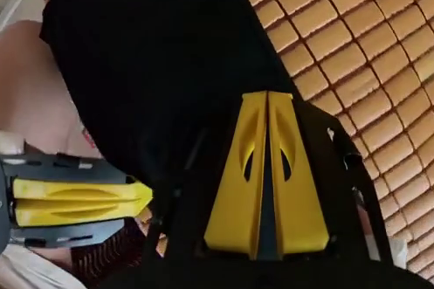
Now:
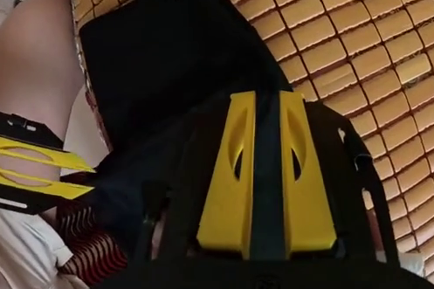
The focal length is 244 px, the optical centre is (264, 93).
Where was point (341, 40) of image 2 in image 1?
[358, 44]
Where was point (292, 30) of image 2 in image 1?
[306, 40]
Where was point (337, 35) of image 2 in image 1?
[354, 39]
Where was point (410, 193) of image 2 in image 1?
out of view
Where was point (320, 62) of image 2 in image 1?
[340, 69]
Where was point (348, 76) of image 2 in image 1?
[371, 81]
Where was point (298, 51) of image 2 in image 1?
[315, 61]
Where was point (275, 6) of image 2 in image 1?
[284, 14]
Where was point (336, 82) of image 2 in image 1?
[360, 88]
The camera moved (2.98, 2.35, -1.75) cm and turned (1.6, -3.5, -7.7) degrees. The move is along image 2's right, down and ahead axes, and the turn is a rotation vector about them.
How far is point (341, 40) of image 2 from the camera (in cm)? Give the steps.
In image 1: (358, 44)
Lens distortion: too large to triangulate
Estimated depth ≈ 22.0 cm
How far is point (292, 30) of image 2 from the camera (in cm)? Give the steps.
In image 1: (306, 40)
Lens distortion: small
With the camera's turn undone = (306, 40) rotated by (-1.6, 3.5, 7.7) degrees = (328, 54)
Parallax in x = 328 - 292 = 36 px
Pixels from centre = 328 - 264 = 64 px
Depth = (focal length × move right - pixels from centre × move ahead) / parallax = (244 × 2.98 - 64 × (-1.75)) / 36 = (727.12 - (-112)) / 36 = 839.12 / 36 = 23.3 cm
